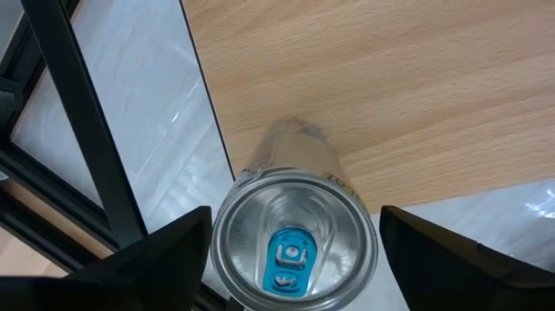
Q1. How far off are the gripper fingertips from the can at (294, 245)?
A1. approx 1.2cm

